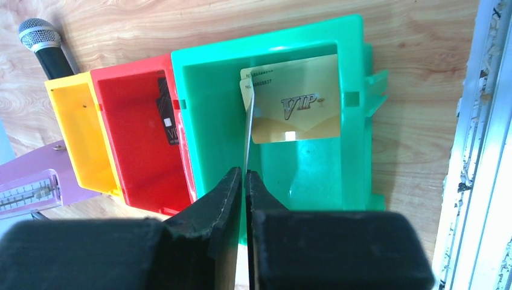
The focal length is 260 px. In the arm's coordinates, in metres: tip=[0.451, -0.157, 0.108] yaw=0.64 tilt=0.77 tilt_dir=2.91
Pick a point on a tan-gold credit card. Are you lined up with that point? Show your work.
Tan-gold credit card: pixel (296, 87)
Where the gripper would land if it went straight down: (291, 144)
Error right in the picture ≈ 0.002 m
Error up in the picture ≈ 0.043 m
Picture right, in the arm's axes = (cos(yaw), sin(yaw)) = (cos(0.64), sin(0.64)) = (0.802, 0.597)
Picture up, in the arm's axes = (-sin(yaw), cos(yaw)) = (-0.597, 0.802)
Move = error right · picture right + error up · picture up = 0.002 · (0.802, 0.597) + 0.043 · (-0.597, 0.802) = (-0.024, 0.036) m
New position = tip + move = (0.451, -0.157) + (-0.024, 0.036) = (0.427, -0.121) m
Length of the move = √((-0.024)² + 0.036²) = 0.043 m
Lined up (within 0.02 m)? 0.043 ≥ 0.02, so no
